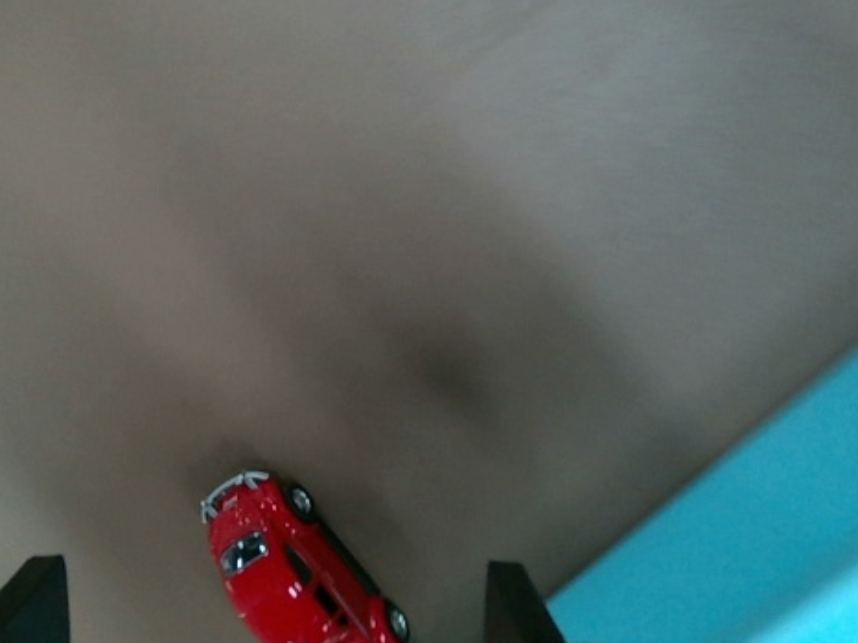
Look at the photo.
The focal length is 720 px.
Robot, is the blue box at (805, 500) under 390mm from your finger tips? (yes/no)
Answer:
Yes.
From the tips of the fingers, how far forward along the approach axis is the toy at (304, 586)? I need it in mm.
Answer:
119mm.
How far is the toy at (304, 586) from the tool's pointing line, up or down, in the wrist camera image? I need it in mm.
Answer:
Down 63mm.
